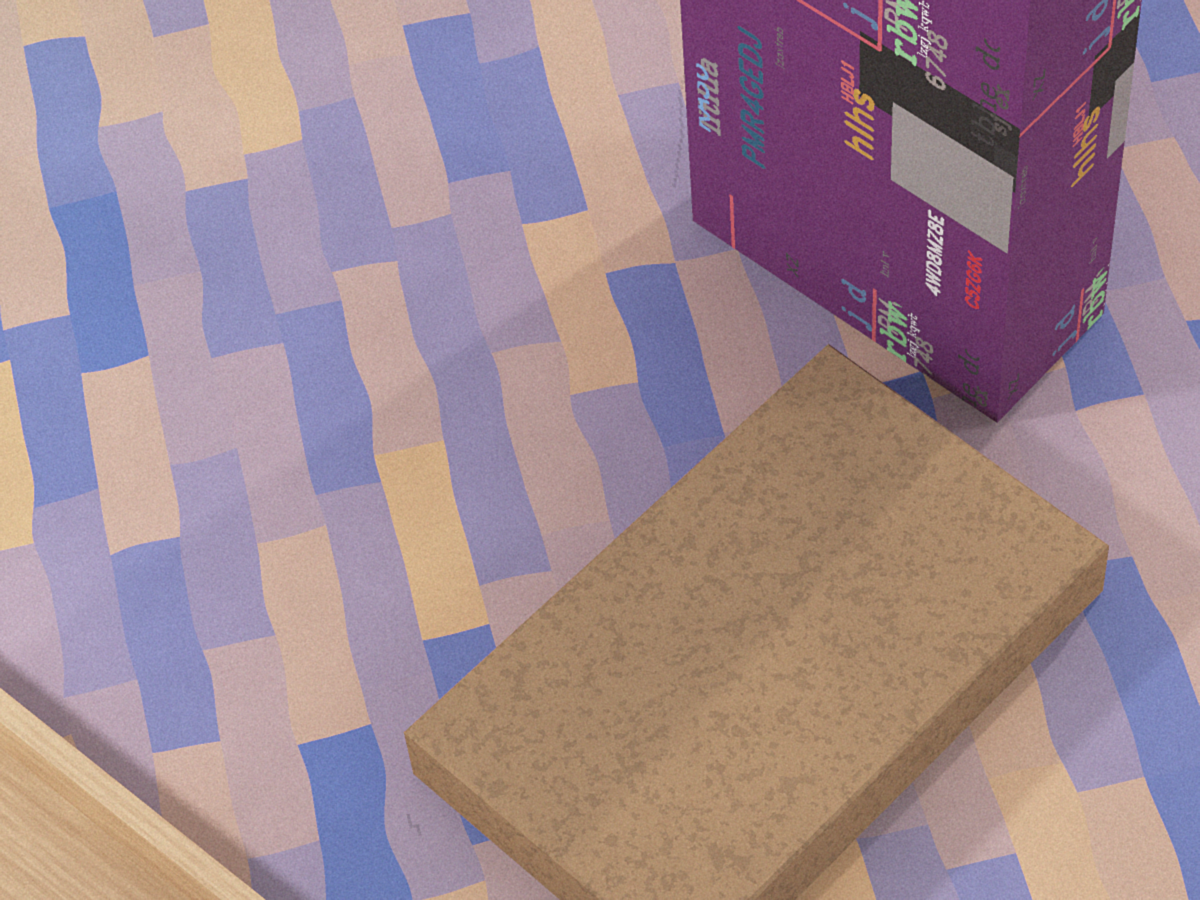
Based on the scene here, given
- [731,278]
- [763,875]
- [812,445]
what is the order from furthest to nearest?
[731,278], [812,445], [763,875]

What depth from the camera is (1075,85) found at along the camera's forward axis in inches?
26.01

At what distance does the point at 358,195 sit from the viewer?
78.9 centimetres

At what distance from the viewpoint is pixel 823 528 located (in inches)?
27.67

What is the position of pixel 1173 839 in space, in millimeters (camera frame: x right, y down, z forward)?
(122, 83, 679)

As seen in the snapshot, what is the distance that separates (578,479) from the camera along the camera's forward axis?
739 mm

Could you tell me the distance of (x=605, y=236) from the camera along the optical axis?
0.78 m

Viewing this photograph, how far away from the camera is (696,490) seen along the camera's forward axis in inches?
27.96

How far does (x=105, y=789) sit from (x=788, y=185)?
0.680 ft

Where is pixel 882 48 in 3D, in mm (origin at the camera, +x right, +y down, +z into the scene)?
(59, -84, 666)

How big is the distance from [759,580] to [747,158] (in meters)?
0.10

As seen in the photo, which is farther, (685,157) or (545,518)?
(685,157)

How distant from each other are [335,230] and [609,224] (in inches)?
2.66

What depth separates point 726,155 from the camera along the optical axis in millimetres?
744

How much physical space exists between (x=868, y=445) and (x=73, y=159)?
0.733 feet

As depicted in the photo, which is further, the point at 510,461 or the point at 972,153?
the point at 510,461

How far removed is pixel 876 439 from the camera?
2.346ft
